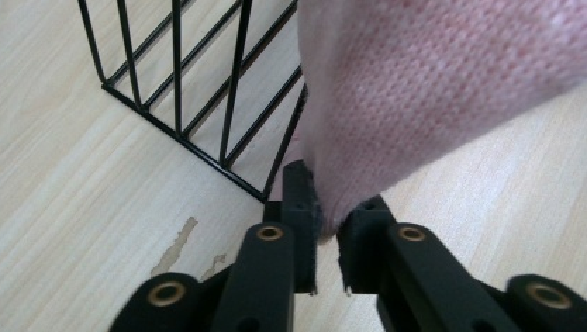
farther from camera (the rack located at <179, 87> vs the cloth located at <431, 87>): the rack
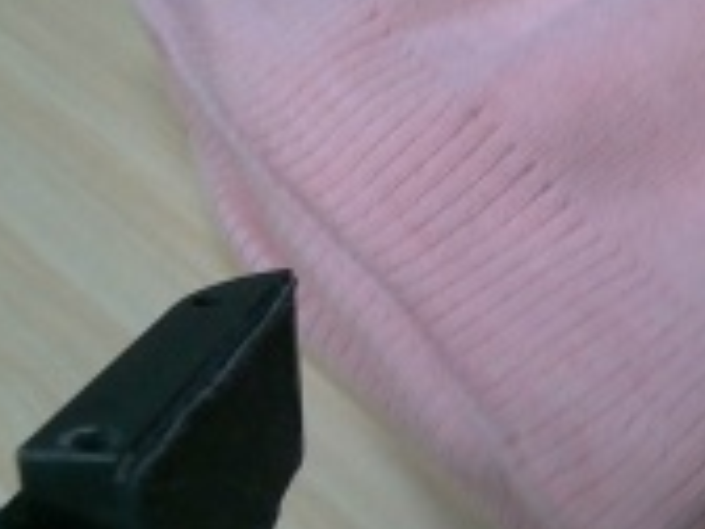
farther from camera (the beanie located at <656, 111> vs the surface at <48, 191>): the surface at <48, 191>
